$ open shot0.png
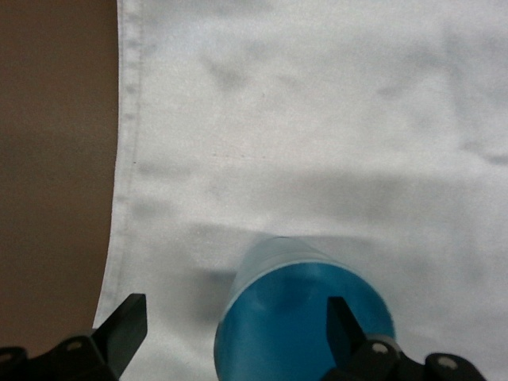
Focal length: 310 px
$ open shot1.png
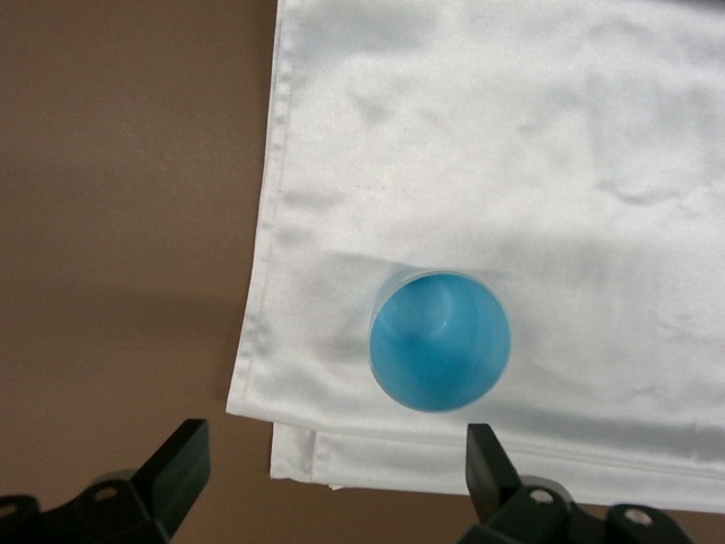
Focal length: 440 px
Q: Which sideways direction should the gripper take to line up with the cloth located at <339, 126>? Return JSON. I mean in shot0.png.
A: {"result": "right"}
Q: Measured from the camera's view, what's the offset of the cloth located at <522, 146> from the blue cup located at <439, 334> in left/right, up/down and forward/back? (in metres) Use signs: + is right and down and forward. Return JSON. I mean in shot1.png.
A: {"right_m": 0.055, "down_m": -0.128, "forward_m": -0.014}
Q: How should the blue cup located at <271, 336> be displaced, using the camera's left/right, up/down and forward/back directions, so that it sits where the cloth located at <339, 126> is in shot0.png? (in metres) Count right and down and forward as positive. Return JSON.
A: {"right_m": 0.046, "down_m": -0.130, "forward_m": 0.017}
